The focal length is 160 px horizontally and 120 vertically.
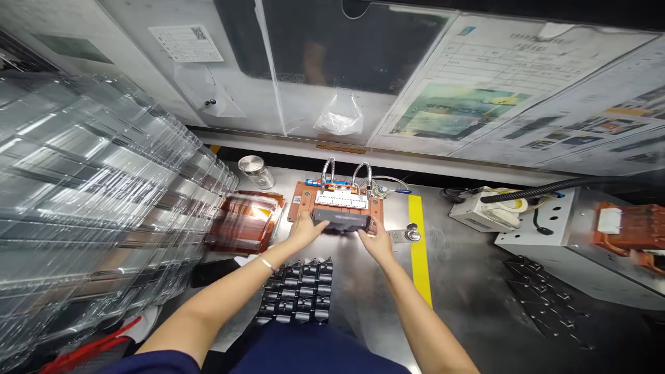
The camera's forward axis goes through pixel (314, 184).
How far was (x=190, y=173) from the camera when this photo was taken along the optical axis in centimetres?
38.3

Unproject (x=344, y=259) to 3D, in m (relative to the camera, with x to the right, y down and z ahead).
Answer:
(0.119, 0.398, 0.653)

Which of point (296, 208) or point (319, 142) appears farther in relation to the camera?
point (296, 208)

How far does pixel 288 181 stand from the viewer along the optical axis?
2.169 ft

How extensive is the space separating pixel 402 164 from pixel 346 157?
0.186 metres

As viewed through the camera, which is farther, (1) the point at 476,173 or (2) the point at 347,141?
(1) the point at 476,173

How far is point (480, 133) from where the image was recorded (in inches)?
13.44

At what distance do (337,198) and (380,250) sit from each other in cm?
21.8

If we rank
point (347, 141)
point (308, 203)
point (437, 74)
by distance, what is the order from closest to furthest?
1. point (437, 74)
2. point (347, 141)
3. point (308, 203)

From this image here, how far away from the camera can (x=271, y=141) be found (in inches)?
19.53

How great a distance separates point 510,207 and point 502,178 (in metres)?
0.132

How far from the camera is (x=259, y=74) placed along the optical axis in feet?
0.907

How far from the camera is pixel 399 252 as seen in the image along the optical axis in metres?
0.552

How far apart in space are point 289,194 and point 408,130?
461 millimetres

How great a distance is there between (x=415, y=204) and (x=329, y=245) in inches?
15.84

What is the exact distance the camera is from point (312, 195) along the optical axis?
549mm

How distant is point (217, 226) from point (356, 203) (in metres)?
0.455

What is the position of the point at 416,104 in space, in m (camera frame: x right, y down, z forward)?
(0.183, -0.189, 0.293)

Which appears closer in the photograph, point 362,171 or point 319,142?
point 319,142

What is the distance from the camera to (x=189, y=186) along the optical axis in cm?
38.9

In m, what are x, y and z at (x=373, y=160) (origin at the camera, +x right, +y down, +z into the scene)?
(0.190, -0.104, 0.533)

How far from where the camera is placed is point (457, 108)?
11.43 inches

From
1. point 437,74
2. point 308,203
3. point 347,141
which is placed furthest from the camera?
point 308,203
